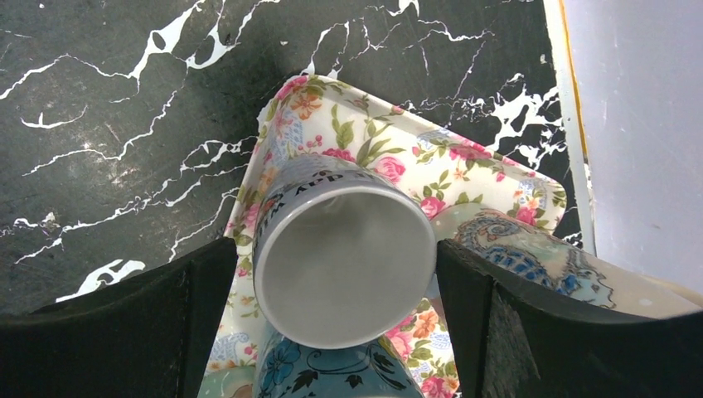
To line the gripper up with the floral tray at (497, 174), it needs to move 11 centimetres right.
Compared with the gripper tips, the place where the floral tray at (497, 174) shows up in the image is higher.
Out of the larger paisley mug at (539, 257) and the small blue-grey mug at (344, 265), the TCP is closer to the small blue-grey mug.
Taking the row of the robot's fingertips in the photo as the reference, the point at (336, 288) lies below it.
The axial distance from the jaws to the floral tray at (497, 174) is 9 centimetres.
